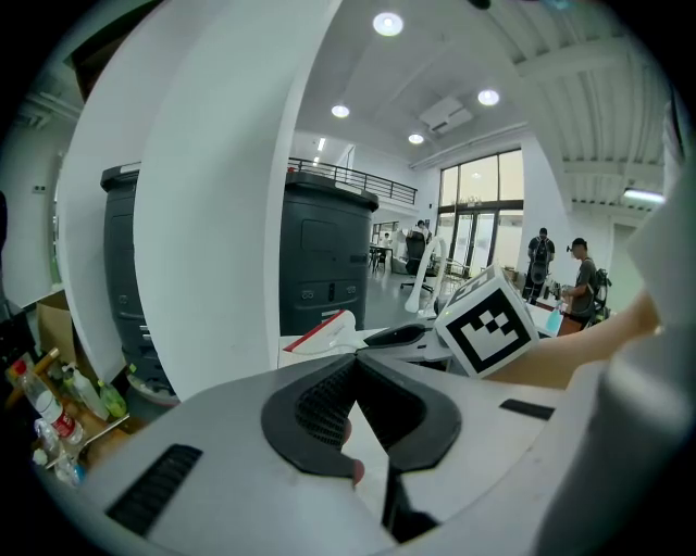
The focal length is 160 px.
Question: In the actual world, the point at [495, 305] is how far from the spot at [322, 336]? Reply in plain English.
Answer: Between the point at [495, 305] and the spot at [322, 336], the distance is 0.6 feet.

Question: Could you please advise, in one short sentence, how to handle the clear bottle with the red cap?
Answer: Grip it gently around the middle and keep it upright so it isn't squashed or tipped over.

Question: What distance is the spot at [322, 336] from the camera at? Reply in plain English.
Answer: The spot at [322, 336] lies at roughly 0.7 feet from the camera.

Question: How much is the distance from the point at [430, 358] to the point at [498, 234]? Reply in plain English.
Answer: The point at [498, 234] lies at a distance from the point at [430, 358] of about 18.5 feet.

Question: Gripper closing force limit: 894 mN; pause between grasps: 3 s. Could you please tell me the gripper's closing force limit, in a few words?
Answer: 894 mN

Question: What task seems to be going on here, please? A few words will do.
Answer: Handling items with a hand-held gripper

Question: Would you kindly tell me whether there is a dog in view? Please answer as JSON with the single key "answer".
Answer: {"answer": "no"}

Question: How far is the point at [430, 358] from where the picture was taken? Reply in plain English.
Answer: The picture puts the point at [430, 358] at a depth of 0.5 feet.

